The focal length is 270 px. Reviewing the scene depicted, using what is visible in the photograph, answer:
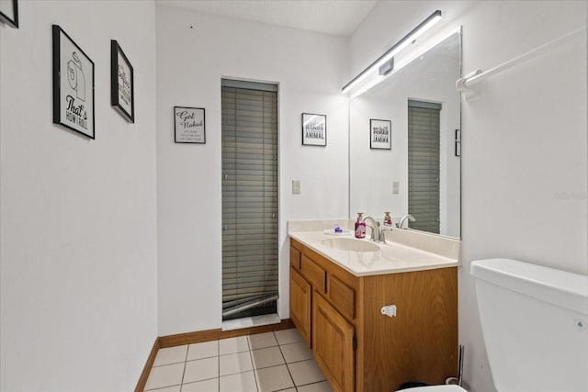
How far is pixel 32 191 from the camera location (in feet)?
2.15

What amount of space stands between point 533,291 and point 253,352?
1.72 metres

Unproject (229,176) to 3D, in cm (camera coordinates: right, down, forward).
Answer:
(-53, -16, 223)

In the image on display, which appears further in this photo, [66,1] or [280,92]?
[280,92]

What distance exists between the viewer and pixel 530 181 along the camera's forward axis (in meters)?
1.03

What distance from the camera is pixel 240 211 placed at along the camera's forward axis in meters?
2.26

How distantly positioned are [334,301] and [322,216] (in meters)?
1.02

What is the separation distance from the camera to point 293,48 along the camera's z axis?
7.43ft

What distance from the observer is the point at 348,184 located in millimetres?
2412

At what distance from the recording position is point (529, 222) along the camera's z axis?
1.03 m

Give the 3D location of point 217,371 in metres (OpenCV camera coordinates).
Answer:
(-0.49, 1.12, 1.74)

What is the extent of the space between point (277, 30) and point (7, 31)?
198cm

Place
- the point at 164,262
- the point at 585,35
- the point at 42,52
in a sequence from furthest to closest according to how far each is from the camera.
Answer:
1. the point at 164,262
2. the point at 585,35
3. the point at 42,52

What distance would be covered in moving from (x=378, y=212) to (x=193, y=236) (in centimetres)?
141

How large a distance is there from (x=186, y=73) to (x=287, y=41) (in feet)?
2.81

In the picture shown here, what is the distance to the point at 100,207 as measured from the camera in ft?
3.41

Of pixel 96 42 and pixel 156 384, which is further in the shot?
pixel 156 384

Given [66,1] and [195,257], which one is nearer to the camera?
[66,1]

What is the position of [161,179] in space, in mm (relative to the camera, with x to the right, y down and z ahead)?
(-972, -121, 1996)

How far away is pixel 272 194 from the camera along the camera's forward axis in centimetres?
233

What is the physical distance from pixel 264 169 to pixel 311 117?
601mm

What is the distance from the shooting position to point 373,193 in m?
2.12

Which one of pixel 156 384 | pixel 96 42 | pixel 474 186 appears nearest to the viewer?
pixel 96 42
